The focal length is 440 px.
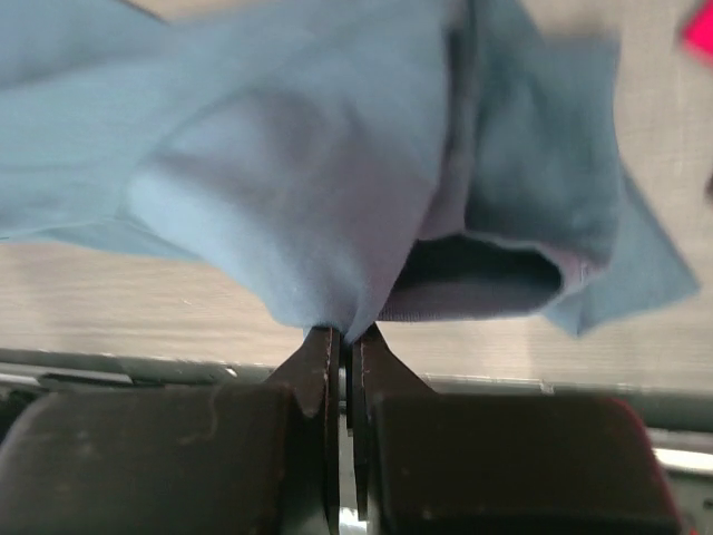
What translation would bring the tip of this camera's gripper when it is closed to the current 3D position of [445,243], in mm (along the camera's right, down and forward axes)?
(45, -29, 65)

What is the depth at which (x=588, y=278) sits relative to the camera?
0.204 metres

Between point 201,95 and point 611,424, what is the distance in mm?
252

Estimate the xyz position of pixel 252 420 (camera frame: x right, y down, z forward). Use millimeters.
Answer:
(-8, 12, 33)

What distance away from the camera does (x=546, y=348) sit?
246mm

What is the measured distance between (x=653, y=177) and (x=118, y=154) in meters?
0.289

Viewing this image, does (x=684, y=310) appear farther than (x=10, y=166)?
No

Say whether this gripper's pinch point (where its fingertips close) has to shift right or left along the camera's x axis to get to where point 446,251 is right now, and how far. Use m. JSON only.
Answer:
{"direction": "right", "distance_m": 0.046}

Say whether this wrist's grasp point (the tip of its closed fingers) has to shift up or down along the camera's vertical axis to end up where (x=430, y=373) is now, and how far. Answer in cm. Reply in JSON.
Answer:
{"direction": "down", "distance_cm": 5.2}

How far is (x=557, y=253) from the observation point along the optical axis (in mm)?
195

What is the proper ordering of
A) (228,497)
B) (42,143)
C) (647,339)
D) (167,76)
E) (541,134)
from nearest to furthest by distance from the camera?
(228,497)
(541,134)
(647,339)
(167,76)
(42,143)

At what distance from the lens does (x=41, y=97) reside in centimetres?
26.8

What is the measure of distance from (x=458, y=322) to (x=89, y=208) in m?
0.252

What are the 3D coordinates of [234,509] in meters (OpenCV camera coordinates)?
(-0.008, 0.016, 0.029)

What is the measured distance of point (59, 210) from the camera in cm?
29.4

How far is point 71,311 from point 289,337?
24.3cm

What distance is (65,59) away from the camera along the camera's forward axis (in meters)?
0.271

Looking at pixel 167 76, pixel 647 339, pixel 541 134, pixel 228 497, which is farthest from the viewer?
pixel 167 76

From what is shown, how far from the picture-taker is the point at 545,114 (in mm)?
194

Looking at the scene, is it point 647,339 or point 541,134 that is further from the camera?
point 647,339

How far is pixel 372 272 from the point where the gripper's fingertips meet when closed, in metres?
0.019

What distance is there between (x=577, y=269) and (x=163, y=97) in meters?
0.237

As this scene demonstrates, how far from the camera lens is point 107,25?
25.5 cm

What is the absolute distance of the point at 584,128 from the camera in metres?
0.190

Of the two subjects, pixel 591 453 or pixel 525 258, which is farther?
pixel 525 258

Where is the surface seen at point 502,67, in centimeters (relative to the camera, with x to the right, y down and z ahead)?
(6.4, -8.9, 19.3)

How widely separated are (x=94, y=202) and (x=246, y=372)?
0.169 m
